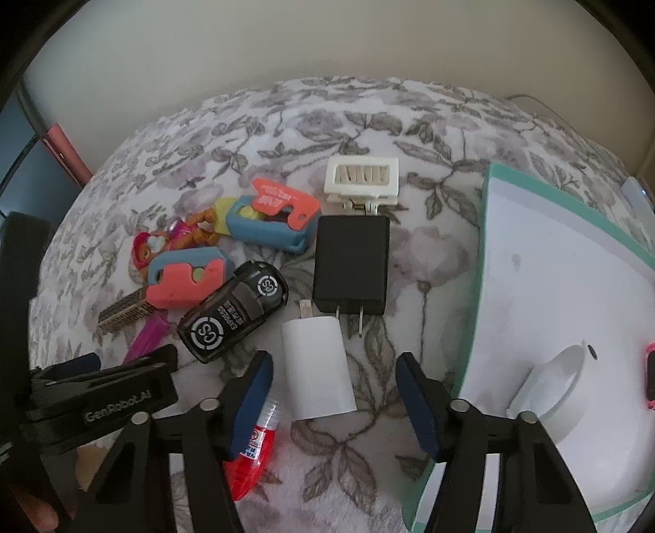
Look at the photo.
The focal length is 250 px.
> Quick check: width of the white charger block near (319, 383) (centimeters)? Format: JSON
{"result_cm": 2.5}
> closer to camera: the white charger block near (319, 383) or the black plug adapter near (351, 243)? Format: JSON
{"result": "white charger block"}
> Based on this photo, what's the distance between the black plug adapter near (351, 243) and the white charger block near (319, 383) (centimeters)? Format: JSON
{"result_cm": 7.5}
